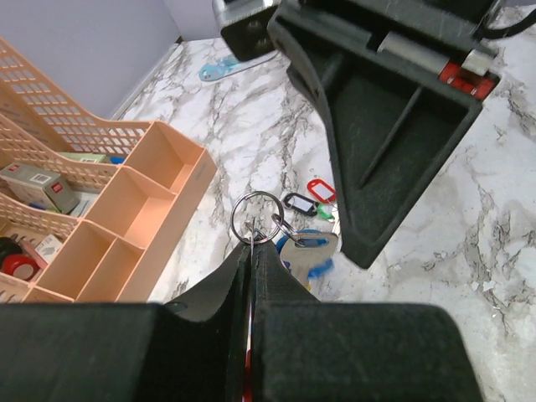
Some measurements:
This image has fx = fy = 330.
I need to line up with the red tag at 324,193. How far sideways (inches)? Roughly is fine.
Around 3 inches to the right.

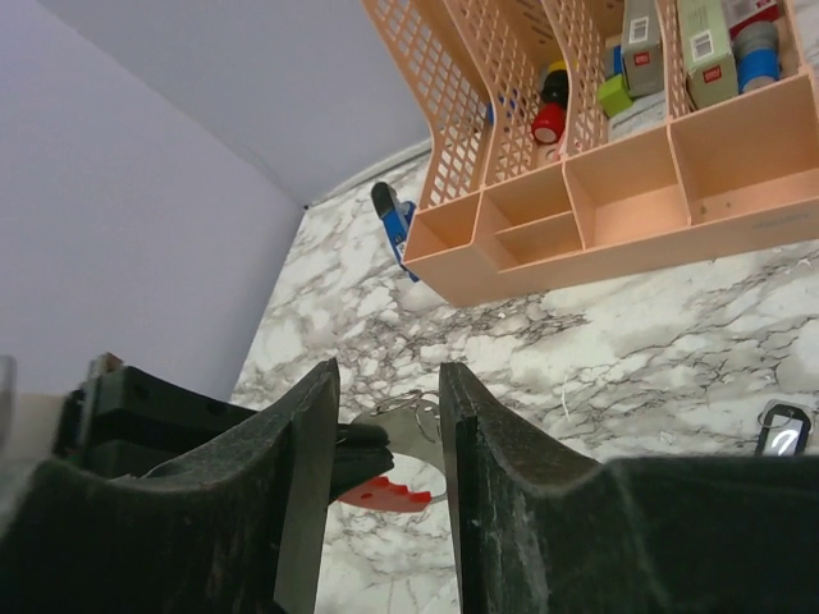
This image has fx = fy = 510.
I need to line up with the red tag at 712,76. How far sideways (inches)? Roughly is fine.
Around 10 inches to the right.

